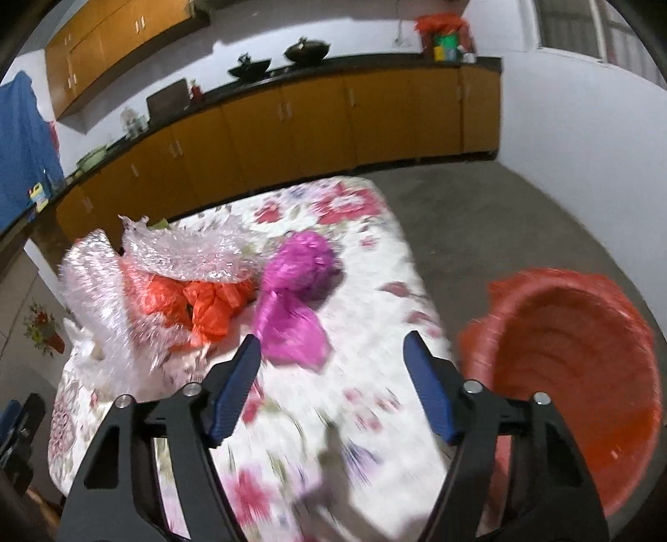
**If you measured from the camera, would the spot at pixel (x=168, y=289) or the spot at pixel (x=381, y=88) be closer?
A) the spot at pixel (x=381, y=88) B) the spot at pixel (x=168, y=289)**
B

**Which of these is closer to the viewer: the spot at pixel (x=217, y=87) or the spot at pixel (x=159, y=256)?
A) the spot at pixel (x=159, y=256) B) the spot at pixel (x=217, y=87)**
A

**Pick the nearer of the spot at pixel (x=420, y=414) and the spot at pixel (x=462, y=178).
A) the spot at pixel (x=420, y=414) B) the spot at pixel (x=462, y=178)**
A

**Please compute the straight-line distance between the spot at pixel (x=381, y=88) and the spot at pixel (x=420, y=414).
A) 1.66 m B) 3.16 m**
A

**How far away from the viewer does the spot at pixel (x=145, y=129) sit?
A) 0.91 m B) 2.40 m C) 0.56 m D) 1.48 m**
D

